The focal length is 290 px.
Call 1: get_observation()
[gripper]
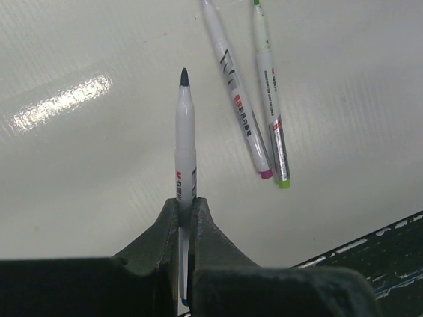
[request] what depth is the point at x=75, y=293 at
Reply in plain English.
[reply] The point at x=75, y=293 sits about 0.031 metres away.
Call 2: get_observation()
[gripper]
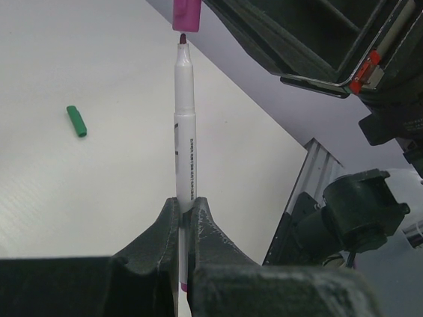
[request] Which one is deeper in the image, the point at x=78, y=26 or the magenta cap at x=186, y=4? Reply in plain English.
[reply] The point at x=78, y=26.
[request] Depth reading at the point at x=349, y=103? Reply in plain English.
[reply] It's about 0.594 metres away.
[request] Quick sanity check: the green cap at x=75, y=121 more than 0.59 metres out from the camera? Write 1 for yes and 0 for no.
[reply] 0
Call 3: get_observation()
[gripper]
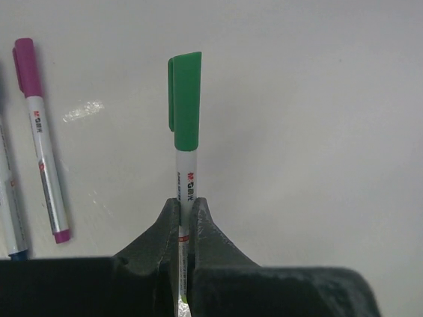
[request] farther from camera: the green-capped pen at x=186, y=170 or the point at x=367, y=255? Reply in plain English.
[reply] My answer is the point at x=367, y=255.
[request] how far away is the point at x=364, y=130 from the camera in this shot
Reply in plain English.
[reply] About 0.288 metres from the camera.
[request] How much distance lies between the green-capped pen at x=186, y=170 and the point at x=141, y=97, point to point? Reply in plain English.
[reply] About 0.112 metres, straight-line.
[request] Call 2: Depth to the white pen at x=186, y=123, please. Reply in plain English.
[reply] The depth is 0.124 metres.
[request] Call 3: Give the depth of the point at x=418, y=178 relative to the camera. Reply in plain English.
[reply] The depth is 0.302 metres.
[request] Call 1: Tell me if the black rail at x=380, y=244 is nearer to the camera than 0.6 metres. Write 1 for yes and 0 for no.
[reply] 1
